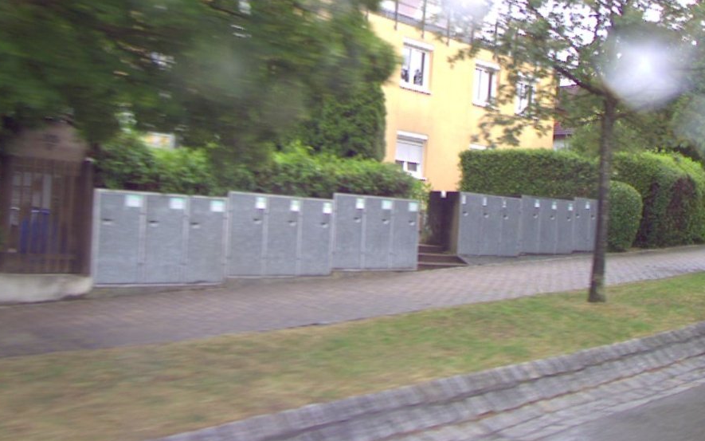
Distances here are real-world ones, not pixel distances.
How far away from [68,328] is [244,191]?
415 centimetres

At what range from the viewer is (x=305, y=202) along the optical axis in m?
12.5

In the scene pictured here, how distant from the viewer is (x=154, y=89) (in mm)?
5389

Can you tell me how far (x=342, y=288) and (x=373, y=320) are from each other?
3.43 metres

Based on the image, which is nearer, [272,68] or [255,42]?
[255,42]

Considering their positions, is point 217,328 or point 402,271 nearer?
point 217,328

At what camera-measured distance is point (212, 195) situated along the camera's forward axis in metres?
11.3

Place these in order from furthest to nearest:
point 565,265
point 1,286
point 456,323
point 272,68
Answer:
point 565,265, point 1,286, point 456,323, point 272,68

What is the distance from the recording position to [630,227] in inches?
760

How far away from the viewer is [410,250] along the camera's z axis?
14.1m

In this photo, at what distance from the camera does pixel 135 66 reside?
16.6 ft

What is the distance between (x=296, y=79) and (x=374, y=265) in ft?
26.0

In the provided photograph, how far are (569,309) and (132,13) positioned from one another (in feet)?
19.2

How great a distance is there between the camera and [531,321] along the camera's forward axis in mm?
8049

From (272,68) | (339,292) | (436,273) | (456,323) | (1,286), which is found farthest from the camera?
(436,273)

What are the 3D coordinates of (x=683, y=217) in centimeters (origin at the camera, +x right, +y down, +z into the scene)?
(885, -9, 2153)

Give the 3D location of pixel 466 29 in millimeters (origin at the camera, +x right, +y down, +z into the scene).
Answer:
(1377, -2220, 9574)

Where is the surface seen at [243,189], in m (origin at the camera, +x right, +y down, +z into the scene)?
(-1.63, -0.45, 11.74)

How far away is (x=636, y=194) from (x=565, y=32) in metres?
10.7

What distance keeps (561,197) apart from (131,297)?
11.0m

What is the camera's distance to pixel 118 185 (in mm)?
10421

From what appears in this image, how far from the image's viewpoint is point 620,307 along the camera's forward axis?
9079 mm

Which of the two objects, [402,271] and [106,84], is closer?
[106,84]
